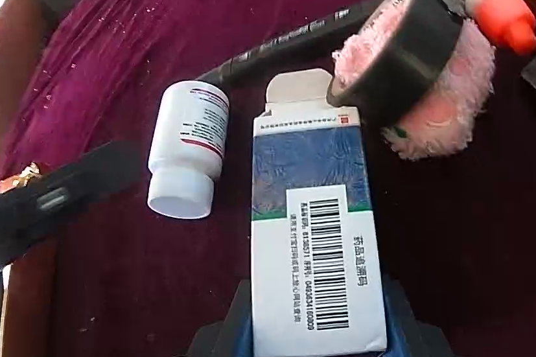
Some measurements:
Does the left side of the frame lie nearer to the black tape roll than the right side does? -> No.
If the black tape roll slides right in the image, does the sideways gap between it and the smooth white pill bottle at pixel x=190, y=150 get smaller? -> No.
If this photo were flipped upside down, would the black tape roll appear below the smooth white pill bottle at pixel x=190, y=150? -> Yes.
Reading the picture downward from its upper edge, which comes last, the smooth white pill bottle at pixel x=190, y=150 or the black tape roll? -> The smooth white pill bottle.
If the smooth white pill bottle at pixel x=190, y=150 and the fluffy pink puff were towed in a line straight toward the camera, would the fluffy pink puff be in front? -> Yes.
A person faces the camera. To push the fluffy pink puff toward the smooth white pill bottle at pixel x=190, y=150, which way should they slide it, their right or left? -> Right.
